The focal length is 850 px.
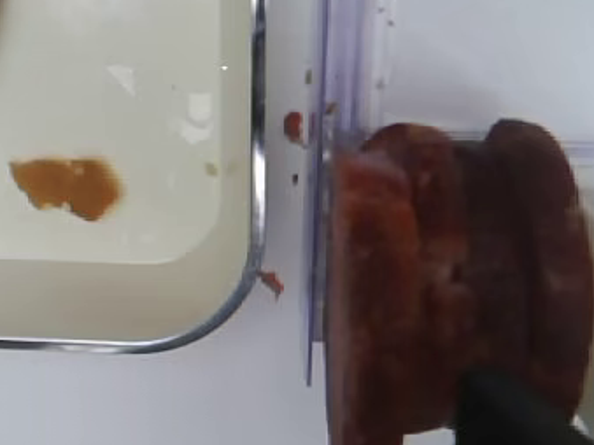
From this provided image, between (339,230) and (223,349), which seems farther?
(223,349)

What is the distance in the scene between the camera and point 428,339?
0.479 ft

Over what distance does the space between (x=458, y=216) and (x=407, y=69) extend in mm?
53

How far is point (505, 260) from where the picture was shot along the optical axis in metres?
0.148

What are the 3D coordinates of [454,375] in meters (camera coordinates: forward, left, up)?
(0.150, -0.027, -0.026)

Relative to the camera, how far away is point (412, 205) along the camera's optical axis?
0.147 meters

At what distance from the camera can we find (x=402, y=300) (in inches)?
5.47

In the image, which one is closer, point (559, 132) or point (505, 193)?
point (505, 193)

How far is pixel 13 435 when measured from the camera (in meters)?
0.231

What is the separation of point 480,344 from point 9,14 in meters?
0.120

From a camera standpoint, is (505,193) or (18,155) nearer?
(505,193)

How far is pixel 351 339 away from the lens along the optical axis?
0.137m

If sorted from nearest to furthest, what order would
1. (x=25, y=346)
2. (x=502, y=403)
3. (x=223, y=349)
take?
1. (x=502, y=403)
2. (x=25, y=346)
3. (x=223, y=349)

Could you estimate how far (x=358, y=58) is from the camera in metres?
0.189

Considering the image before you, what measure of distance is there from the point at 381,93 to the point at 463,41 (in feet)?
0.067

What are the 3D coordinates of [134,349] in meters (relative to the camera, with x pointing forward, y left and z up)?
(0.189, 0.036, -0.028)

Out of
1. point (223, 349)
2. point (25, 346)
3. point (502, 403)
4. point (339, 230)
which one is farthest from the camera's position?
point (223, 349)

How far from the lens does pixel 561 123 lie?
0.637 ft

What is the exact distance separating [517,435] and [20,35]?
13.7 cm

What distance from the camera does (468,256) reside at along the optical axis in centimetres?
14.7

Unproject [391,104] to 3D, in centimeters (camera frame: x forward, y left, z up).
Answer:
(19.3, -2.1, 2.6)

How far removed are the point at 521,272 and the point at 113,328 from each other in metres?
0.092
